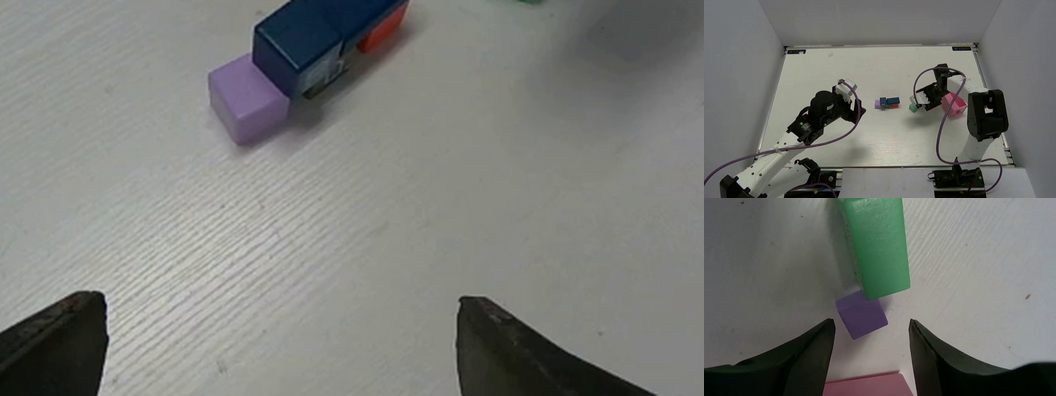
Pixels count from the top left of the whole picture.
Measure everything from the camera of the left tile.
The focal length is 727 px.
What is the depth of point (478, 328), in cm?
12.9
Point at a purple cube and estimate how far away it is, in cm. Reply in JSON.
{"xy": [247, 98], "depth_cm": 34.2}
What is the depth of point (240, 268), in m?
0.351
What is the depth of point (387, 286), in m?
0.354
